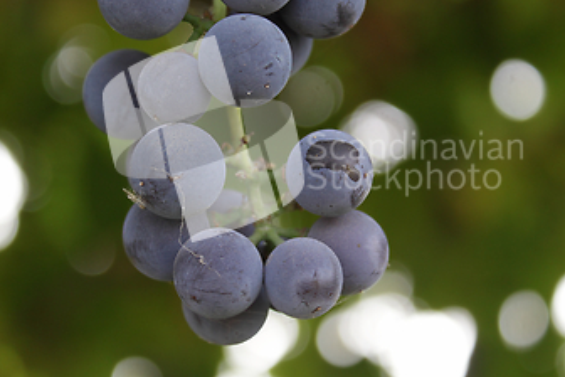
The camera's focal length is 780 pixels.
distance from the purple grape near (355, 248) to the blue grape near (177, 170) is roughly 36 mm
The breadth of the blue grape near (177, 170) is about 16 mm.
